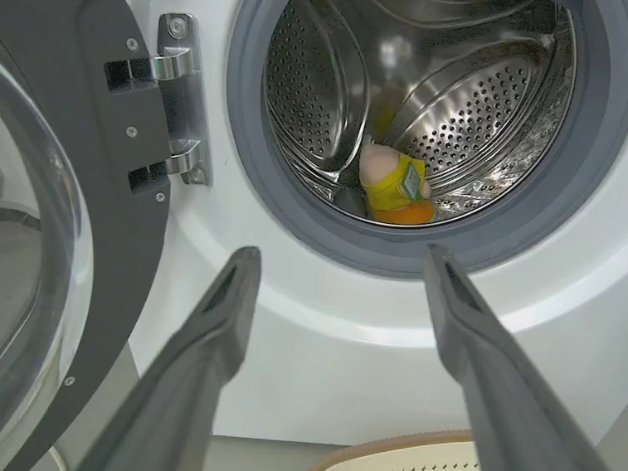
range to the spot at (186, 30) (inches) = 12.6
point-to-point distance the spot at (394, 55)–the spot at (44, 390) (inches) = 25.2
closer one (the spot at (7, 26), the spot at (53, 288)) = spot at (7, 26)
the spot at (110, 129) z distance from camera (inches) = 11.1
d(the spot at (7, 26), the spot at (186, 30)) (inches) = 5.1
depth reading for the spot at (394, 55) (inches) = 25.9
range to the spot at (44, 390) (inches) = 8.9
